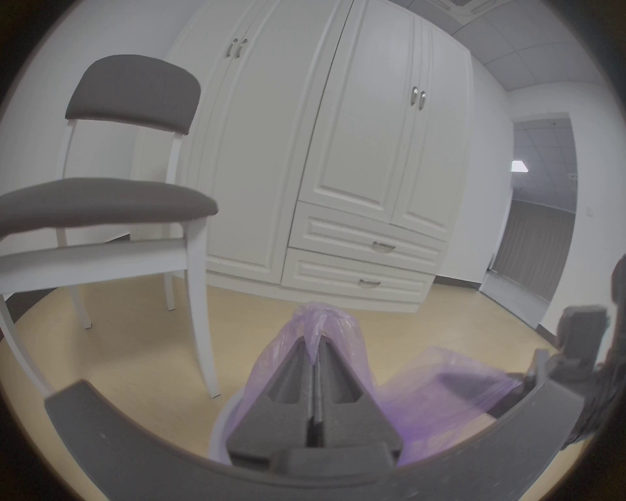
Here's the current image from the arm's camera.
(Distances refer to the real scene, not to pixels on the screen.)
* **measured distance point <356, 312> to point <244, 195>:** 721 mm
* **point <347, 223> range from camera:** 653 mm
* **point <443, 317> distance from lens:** 865 mm
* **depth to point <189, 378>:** 301 mm
